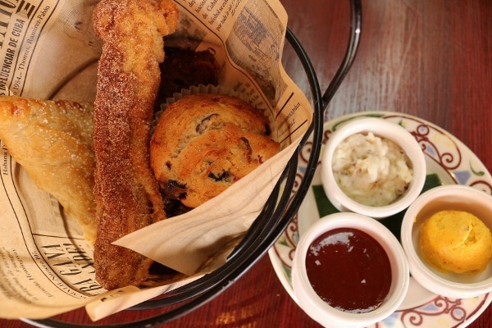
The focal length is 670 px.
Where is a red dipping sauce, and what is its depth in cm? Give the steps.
Location: (348, 270)
Endpoints: (316, 239), (382, 302)
Span in pixels = sqrt((382 - 316)**2 + (302 - 239)**2) = 91 px
Real span ~ 5.6 cm
Depth = focal length * real span / span in pixels = 670 * 5.6 / 91 = 41.2 cm
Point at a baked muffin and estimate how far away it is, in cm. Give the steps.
Location: (207, 145)
Endpoints: (153, 171), (265, 117)
Span in pixels = sqrt((265 - 153)**2 + (171 - 117)**2) = 124 px
Real span ~ 7.2 cm
Depth = focal length * real span / span in pixels = 670 * 7.2 / 124 = 38.9 cm
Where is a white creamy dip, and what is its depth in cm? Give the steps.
Location: (371, 169)
Endpoints: (334, 152), (407, 186)
Span in pixels = sqrt((407 - 334)**2 + (186 - 152)**2) = 81 px
Real span ~ 5.3 cm
Depth = focal length * real span / span in pixels = 670 * 5.3 / 81 = 43.8 cm
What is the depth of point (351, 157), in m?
0.438
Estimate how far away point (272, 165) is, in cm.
33.6
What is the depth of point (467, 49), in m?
0.498
